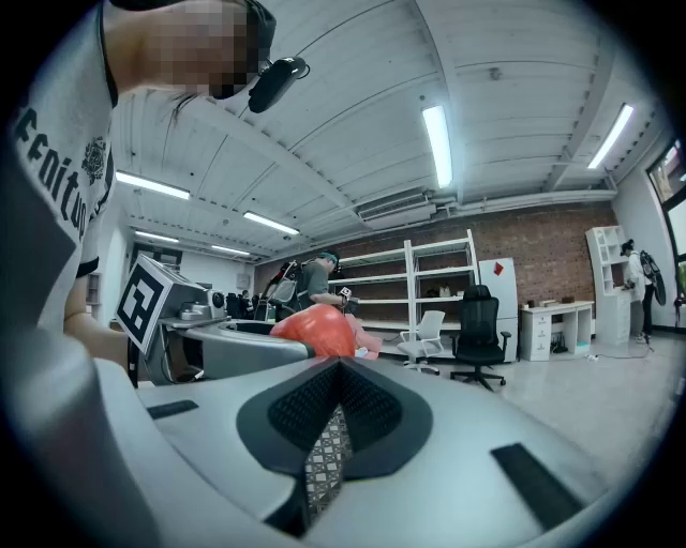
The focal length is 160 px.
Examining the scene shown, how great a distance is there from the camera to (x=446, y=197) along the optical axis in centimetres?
210.6

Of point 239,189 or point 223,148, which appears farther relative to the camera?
point 239,189

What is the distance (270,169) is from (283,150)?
38.5cm

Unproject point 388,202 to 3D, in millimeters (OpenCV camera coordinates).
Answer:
(682, -1042, 2298)

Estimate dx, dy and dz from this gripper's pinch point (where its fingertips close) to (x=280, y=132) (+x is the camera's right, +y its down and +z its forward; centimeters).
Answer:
(-61.3, -143.0, 114.0)

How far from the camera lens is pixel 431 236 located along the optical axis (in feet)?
8.216

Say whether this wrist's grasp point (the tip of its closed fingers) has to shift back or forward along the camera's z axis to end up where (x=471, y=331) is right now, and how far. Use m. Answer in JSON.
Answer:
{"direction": "forward", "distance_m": 1.264}

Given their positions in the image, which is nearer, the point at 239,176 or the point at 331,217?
the point at 239,176

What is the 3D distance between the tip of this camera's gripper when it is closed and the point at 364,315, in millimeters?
2910

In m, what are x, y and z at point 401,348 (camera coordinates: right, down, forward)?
(0.696, 0.922, 1.781)

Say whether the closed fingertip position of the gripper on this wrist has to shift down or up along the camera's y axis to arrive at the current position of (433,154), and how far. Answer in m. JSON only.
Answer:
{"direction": "up", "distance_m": 1.172}

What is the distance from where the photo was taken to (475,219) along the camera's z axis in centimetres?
210.2

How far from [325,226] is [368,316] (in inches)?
77.18

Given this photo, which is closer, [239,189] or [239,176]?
[239,176]

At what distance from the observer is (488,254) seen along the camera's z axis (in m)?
1.942

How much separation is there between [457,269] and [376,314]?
1502 millimetres

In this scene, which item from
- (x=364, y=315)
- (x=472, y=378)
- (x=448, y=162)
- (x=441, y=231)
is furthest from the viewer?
(x=364, y=315)

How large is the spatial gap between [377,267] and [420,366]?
5.872 ft

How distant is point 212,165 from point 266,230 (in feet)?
6.395

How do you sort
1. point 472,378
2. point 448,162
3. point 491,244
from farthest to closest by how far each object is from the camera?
point 491,244
point 448,162
point 472,378

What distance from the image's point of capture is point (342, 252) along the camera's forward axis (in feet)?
11.432

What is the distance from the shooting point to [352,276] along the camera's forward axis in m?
3.200

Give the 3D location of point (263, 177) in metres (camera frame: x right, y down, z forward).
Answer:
(-1.050, -1.242, 1.827)

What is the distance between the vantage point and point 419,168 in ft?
5.787

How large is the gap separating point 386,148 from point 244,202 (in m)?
2.240

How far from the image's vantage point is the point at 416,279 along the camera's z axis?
227.6 centimetres

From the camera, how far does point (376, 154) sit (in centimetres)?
160.1
